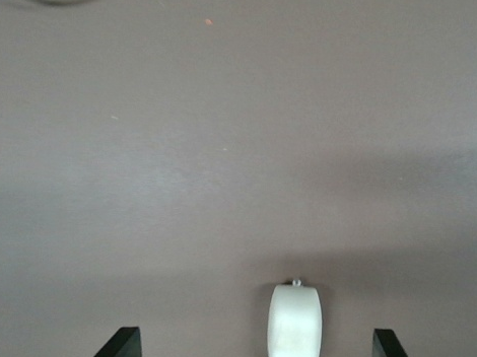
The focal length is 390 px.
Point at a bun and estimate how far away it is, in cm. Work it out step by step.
Location: (294, 327)
Opposite edges: (267, 326), (323, 326)
Apparent size = 323 − 267 = 56 px
Physical size ≈ 3.9 cm
Depth = focal length × physical size / apparent size = 390 × 3.9 / 56 = 27.2 cm
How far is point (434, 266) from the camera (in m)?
0.30
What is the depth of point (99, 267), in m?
0.31
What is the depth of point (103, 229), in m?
0.31
